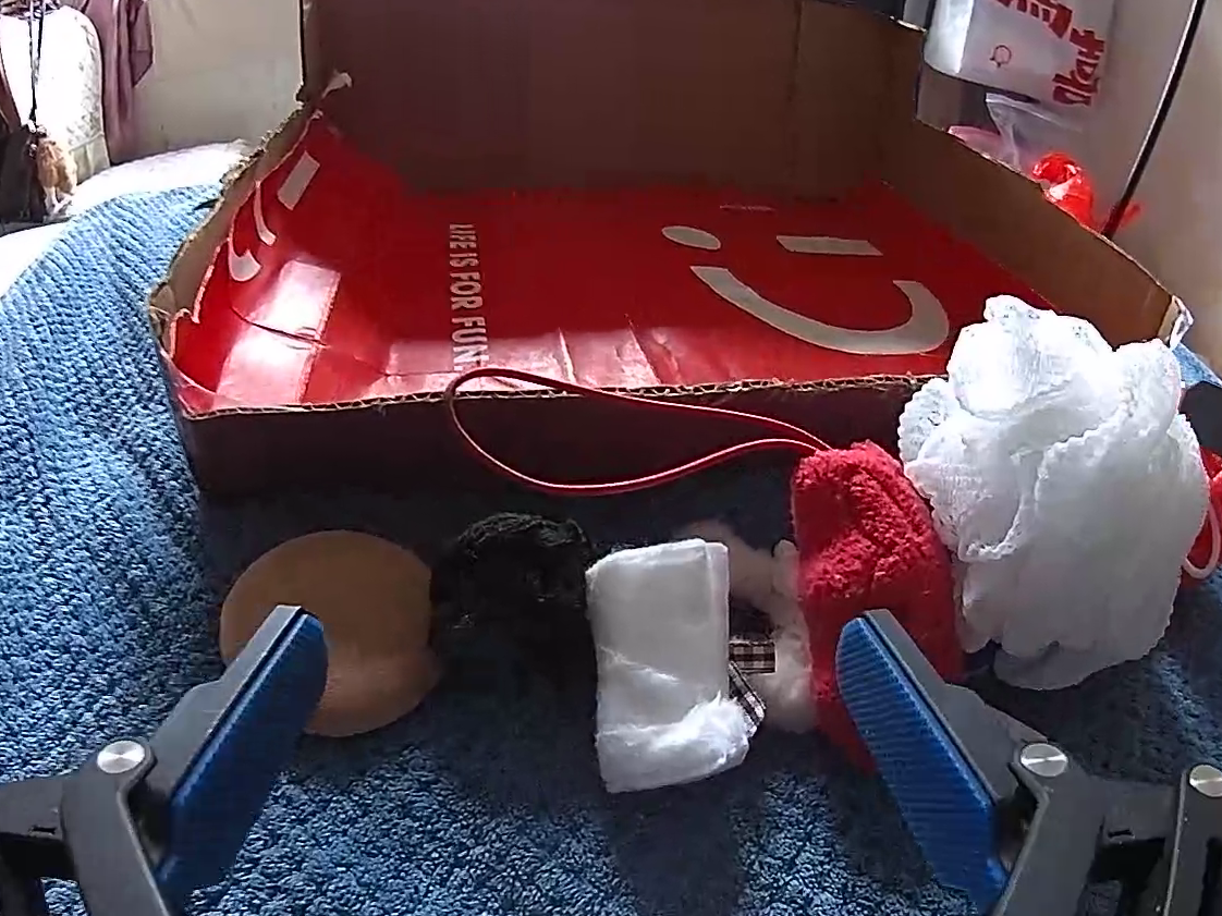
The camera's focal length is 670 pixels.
camera frame is x forward, y left, z up. where is the red pouf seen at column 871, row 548, in cm? (12.6, -5.9, -2.4)
